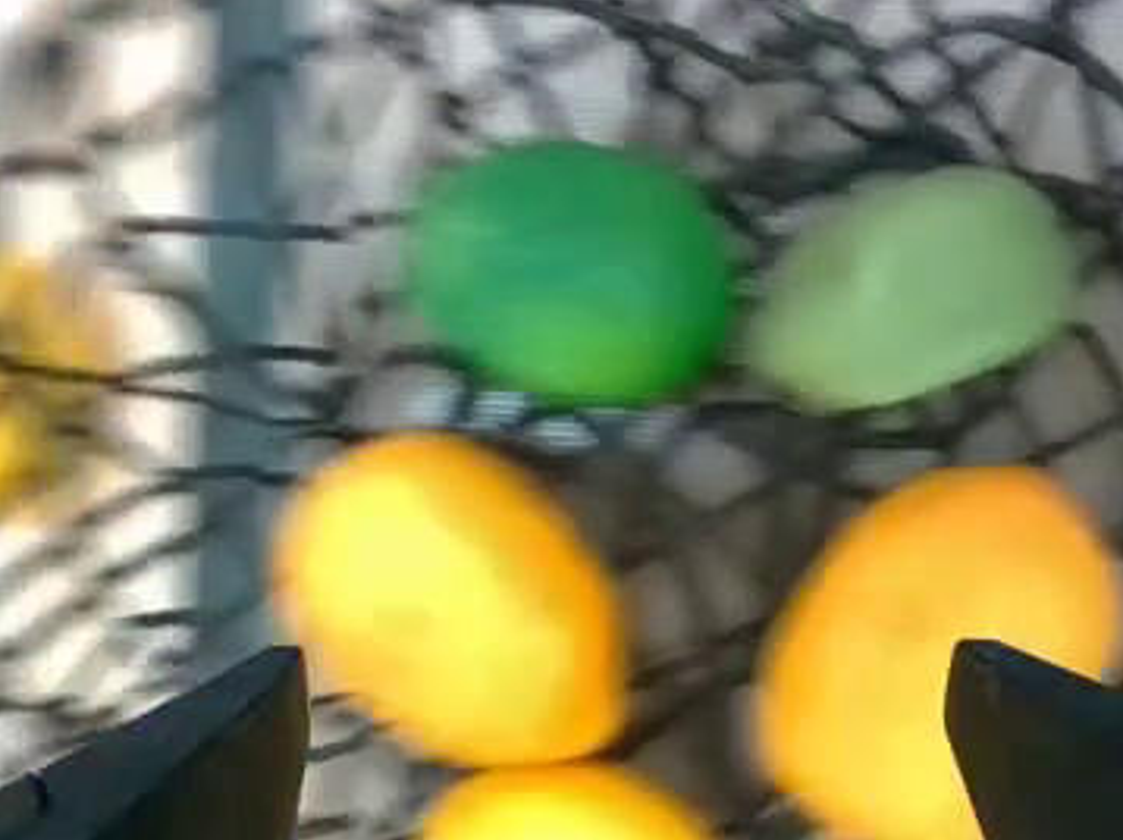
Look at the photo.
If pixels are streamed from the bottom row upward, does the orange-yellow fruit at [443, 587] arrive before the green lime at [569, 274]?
yes
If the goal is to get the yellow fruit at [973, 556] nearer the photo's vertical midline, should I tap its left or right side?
right
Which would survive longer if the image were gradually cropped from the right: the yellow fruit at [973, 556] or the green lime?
the green lime
